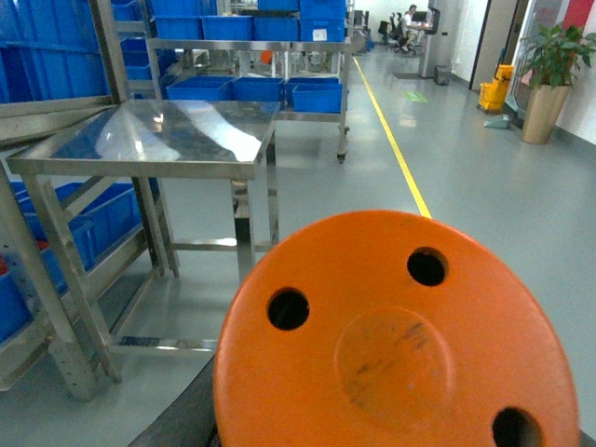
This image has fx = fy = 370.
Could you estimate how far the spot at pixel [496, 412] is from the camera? About 2.5 inches.
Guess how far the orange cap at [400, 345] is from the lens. About 2.8 inches.
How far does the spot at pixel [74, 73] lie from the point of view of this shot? About 45.2 inches.
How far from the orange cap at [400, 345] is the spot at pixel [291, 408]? About 0.9 inches.
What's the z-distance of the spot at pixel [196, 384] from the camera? About 3.2 inches.
